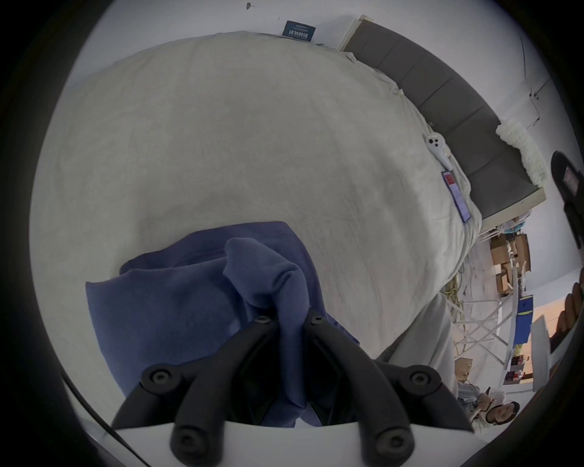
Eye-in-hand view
Operator: Is the camera more than 20 cm away from the point at (x=173, y=295)?
Robot: no
Operator: camera to the point at (x=211, y=183) distance pls
Round it.
Robot: 16 cm
Operator: What's the z-distance of the point at (x=192, y=173) from the camera? Round it.
Robot: 15 cm
Operator: what depth is the point at (x=188, y=347) at
Round it.
Robot: 10 cm
Operator: Find the real distance, not the image one, between the point at (x=164, y=349) and the point at (x=188, y=347). Round it.
Robot: 2 cm
Operator: From where this photo was taken, how far away is the point at (x=243, y=220)? Round it.
Robot: 16 cm
Operator: Judging from the image, how far is the point at (x=173, y=295) from the point at (x=265, y=138)? Round it.
Robot: 20 cm
Operator: How far does the point at (x=164, y=349) lie from the point of view of this shot? Round it.
Robot: 9 cm
